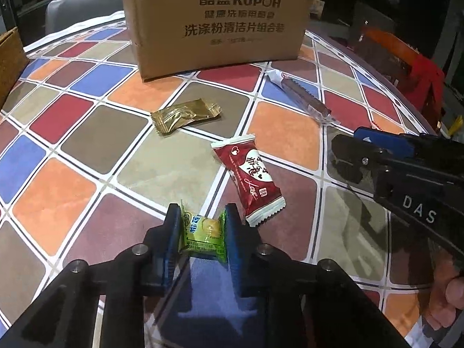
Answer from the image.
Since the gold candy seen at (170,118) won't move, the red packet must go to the left in the image to meet it.
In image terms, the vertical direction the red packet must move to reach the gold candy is up.
